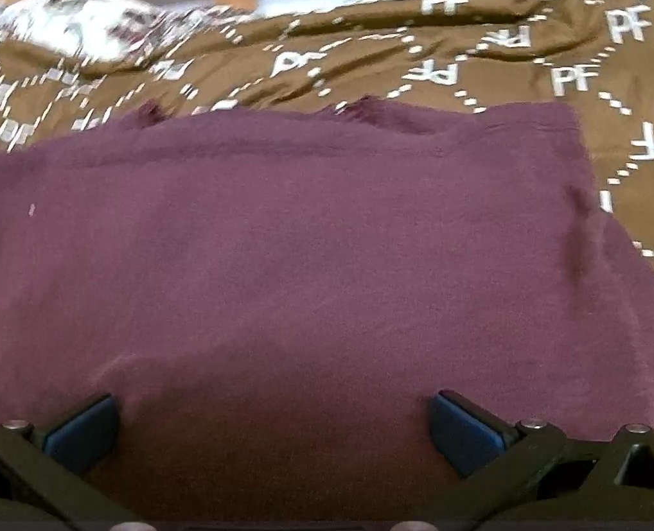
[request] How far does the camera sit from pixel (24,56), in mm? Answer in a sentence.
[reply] The distance between the lens and pixel (24,56) is 368 millimeters.
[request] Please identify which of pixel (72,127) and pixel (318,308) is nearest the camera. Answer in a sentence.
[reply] Between pixel (72,127) and pixel (318,308), the one more in the foreground is pixel (318,308).
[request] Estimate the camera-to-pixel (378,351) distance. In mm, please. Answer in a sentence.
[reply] The z-distance from the camera to pixel (378,351) is 175 millimeters.
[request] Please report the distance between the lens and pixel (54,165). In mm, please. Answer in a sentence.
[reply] Pixel (54,165) sits 279 millimeters from the camera.
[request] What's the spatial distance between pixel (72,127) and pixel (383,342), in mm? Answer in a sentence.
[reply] Going straight from pixel (72,127) to pixel (383,342) covers 285 millimeters.
